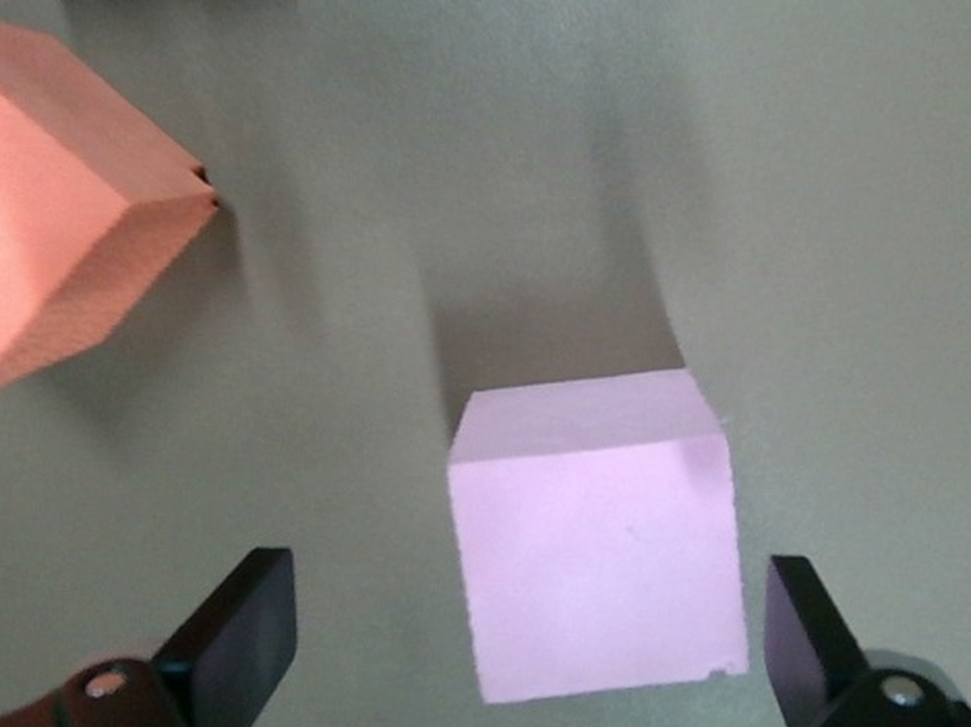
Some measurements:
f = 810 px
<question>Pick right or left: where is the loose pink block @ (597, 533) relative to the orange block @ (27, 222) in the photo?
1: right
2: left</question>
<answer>1: right</answer>
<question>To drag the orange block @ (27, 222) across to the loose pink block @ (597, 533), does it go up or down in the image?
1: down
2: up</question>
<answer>1: down</answer>
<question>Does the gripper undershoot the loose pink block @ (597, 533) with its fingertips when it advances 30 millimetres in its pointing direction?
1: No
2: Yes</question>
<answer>1: No</answer>
